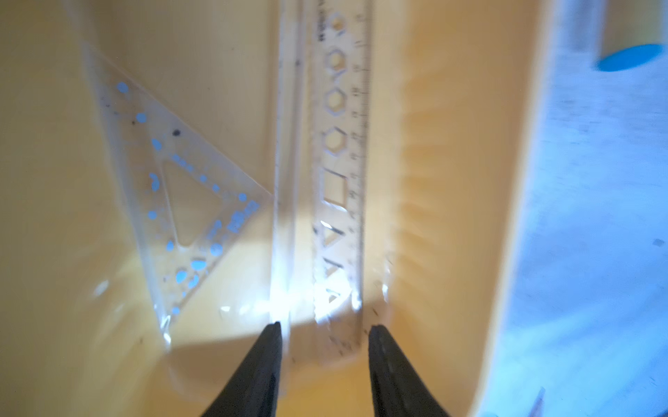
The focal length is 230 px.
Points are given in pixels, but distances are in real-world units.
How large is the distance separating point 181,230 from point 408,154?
0.130 m

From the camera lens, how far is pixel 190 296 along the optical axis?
0.123m

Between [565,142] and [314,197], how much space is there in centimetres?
20.4

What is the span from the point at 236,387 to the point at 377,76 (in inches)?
5.53

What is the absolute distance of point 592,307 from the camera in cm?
25.2

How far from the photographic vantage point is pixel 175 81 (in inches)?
4.08

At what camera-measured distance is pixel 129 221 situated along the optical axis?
10.8 cm

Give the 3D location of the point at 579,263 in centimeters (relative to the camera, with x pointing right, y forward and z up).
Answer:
(24.3, 22.6, -5.3)

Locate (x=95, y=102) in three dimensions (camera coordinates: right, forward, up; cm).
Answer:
(-9.6, 9.6, 4.0)

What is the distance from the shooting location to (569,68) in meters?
0.167

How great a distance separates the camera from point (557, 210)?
0.198 m

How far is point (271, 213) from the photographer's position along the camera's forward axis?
5.12 inches

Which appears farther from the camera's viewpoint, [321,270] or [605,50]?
[605,50]

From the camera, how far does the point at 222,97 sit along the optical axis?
0.362ft

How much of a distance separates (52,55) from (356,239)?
0.155 m

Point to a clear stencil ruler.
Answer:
[340, 162]

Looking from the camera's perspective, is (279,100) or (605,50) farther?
(605,50)

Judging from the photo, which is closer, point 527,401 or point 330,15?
point 330,15
